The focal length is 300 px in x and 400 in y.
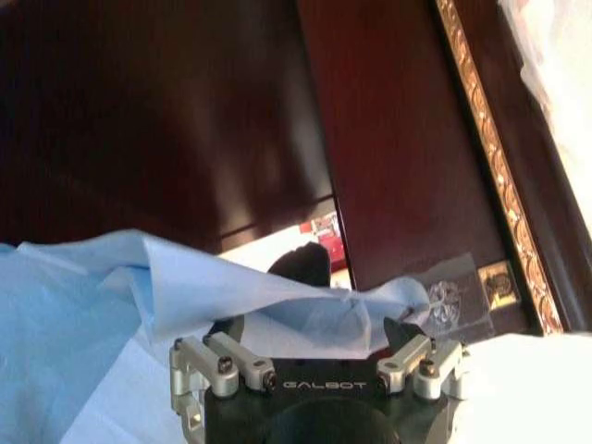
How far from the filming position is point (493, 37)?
261 millimetres

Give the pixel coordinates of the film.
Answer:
(140, 304)

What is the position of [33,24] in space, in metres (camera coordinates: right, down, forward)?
(-0.339, -0.190, 0.381)

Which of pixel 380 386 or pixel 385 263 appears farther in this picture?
pixel 385 263

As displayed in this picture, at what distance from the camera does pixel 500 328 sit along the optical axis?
237mm

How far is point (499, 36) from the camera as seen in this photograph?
0.260m

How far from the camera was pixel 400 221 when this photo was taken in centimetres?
26.5

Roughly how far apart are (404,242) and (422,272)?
23 mm

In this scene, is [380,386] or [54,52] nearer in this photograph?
[380,386]

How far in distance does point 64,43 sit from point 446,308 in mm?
523

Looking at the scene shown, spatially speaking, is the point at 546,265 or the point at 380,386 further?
the point at 546,265

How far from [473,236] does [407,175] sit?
2.62 inches

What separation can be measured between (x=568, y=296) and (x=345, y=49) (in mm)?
246

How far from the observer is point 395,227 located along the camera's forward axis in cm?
26.4

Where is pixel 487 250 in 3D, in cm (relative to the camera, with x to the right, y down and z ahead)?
(15.4, 1.6, 24.7)

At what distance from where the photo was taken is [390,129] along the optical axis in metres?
0.283

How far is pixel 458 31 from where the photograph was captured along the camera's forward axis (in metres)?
0.272

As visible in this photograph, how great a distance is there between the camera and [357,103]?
0.293 m
